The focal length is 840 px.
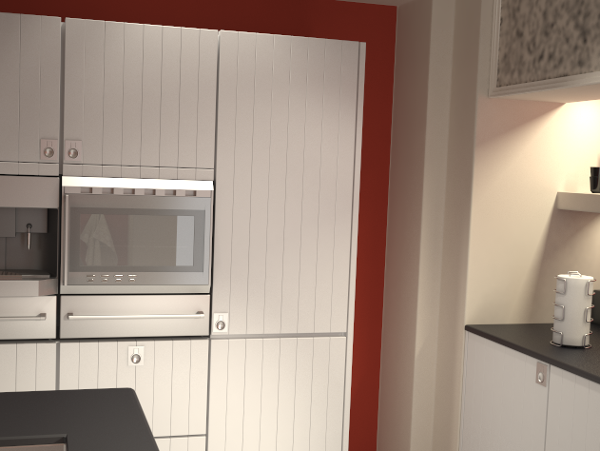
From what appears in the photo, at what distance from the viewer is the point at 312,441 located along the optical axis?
3752 mm

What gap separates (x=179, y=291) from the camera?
352 centimetres

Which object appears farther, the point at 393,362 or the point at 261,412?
the point at 393,362

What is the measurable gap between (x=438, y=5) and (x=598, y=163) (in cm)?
109

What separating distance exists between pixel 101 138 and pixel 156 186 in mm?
290

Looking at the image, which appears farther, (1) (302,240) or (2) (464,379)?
(2) (464,379)

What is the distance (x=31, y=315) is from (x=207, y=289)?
2.35 ft

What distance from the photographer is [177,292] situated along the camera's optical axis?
3516 millimetres

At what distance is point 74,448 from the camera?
1.98 metres

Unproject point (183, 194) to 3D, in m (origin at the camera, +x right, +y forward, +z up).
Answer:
(-0.48, 3.47, 0.13)

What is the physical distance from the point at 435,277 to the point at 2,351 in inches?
81.4

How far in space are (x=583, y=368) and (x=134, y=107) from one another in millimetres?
2014

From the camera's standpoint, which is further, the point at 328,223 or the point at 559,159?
the point at 559,159

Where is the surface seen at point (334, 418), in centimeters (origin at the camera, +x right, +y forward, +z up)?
(15, 377, -86)

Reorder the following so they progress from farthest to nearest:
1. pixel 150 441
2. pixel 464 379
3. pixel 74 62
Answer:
1. pixel 464 379
2. pixel 74 62
3. pixel 150 441

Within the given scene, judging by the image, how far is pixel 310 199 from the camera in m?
3.66

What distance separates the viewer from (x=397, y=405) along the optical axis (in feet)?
14.4

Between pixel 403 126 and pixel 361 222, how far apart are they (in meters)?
0.56

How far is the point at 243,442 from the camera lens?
3.66 meters

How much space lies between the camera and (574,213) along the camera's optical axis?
13.4 feet

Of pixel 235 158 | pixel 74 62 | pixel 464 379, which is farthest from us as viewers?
pixel 464 379

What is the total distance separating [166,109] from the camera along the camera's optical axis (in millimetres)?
3454

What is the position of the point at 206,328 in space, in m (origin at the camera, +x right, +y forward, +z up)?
(-0.40, 3.57, -0.44)
